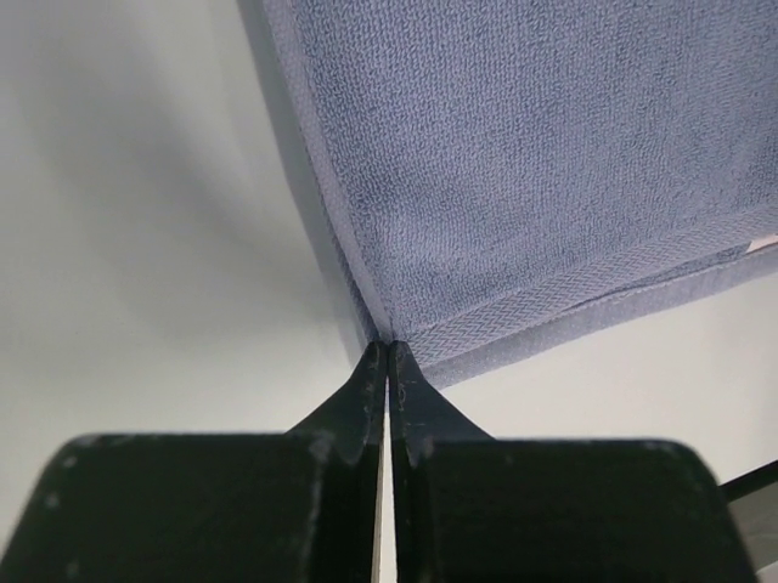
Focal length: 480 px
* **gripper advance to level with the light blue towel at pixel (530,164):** 1.7 in
